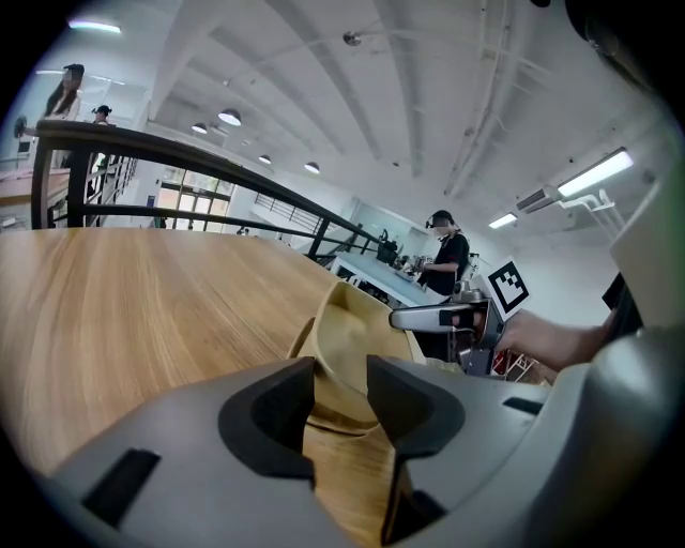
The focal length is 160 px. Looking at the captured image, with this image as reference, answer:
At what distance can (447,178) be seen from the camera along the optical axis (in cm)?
374.9

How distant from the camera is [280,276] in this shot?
17.90 inches

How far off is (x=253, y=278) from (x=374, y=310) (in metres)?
0.313

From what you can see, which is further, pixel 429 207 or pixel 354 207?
pixel 354 207

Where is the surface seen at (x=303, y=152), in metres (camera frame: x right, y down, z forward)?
(-1.462, -4.949, 5.441)

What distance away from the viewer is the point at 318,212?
1.119m

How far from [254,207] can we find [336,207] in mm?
3712

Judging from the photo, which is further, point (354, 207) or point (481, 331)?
point (354, 207)

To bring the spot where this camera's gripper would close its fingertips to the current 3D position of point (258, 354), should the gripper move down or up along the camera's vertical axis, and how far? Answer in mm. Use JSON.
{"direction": "down", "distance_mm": 58}

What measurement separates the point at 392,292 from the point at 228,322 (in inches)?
41.98

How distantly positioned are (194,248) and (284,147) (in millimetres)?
7125

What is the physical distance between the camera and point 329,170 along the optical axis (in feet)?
18.128

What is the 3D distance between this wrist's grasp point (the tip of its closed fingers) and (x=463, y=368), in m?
0.182

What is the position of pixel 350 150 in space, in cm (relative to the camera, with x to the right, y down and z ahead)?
(36.4, -447.3, 487.2)

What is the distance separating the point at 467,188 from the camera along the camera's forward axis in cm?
359.0

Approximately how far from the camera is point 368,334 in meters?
0.185

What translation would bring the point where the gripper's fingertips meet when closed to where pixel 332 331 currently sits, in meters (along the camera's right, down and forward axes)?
(-0.016, 0.003, 0.052)

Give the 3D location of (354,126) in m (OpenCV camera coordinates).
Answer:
(0.411, -4.236, 3.595)

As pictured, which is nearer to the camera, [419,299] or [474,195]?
[419,299]

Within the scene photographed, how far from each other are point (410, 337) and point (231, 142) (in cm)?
751.8

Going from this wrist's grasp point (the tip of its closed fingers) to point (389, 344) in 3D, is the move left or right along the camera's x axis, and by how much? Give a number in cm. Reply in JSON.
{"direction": "right", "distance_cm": 4.7}

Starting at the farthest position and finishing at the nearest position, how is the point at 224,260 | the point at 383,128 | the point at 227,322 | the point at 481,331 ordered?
the point at 383,128
the point at 224,260
the point at 227,322
the point at 481,331

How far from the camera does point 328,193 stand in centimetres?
601.9

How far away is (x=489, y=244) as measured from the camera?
4299 millimetres

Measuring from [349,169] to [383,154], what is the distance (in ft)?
4.587

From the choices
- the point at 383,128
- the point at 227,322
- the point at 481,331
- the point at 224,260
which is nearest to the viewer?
the point at 481,331

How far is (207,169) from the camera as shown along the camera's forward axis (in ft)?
1.371
